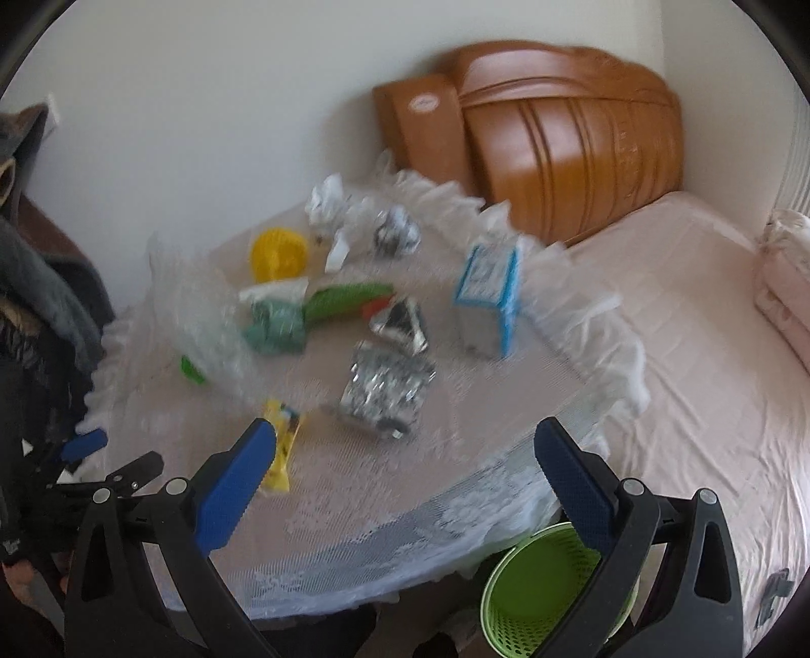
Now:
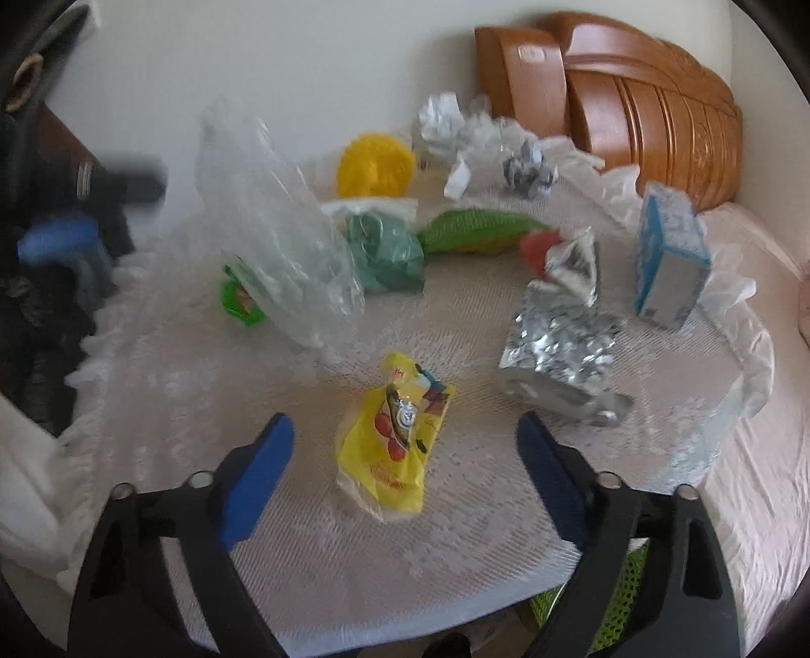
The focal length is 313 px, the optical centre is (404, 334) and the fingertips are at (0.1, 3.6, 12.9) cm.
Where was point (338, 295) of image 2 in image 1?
[238, 367]
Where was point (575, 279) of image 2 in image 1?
[398, 333]
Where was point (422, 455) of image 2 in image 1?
[285, 457]
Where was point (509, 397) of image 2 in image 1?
[345, 422]
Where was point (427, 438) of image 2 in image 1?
[287, 447]
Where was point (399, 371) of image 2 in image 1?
[269, 410]
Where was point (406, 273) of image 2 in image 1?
[291, 341]
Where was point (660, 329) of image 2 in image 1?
[484, 360]
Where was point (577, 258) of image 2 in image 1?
[401, 316]
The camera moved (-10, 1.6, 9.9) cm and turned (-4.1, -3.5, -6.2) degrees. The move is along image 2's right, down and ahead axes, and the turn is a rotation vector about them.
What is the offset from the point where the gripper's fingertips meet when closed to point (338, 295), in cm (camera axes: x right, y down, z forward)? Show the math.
Same point in image 1: (238, 367)
Lens distortion: too large to triangulate
Depth by eye ≈ 17.1 cm
Right of the camera = (x − centre x) × depth ÷ focal length = (338 − 404) × 17.1 ÷ 313 = -3.6 cm
Down from the camera = (y − centre y) × depth ÷ focal length = (295 − 334) × 17.1 ÷ 313 = -2.1 cm
Offset = (right, down, depth) − fingertips = (-3.6, -2.1, 17.1) − (0.1, 3.6, 12.9) = (-3.7, -5.7, 4.2) cm
Would closing now pinch that exact spot? no
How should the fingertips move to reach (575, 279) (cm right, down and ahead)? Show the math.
Same point in image 1: (398, 333)
Lens distortion: too large to triangulate
Depth by eye ≈ 18.5 cm
Right of the camera ≈ 11.4 cm
Down from the camera ≈ -3.7 cm
Offset = (right, down, depth) − fingertips = (11.4, -3.7, 18.5) − (0.1, 3.6, 12.9) = (11.3, -7.3, 5.6) cm
Would closing now pinch that exact spot? no
